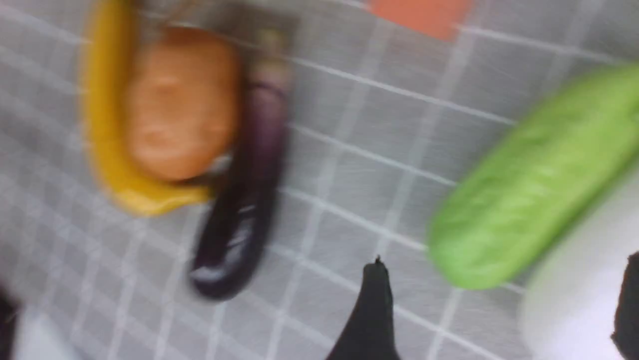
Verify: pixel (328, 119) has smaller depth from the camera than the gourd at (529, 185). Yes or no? No
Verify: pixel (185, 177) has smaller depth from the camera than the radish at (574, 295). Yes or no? No
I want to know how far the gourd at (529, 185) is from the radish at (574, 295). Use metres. 0.044 metres
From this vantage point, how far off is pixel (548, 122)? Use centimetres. 17.8 centimetres
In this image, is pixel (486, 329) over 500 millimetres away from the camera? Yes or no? No
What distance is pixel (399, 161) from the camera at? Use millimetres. 250 millimetres
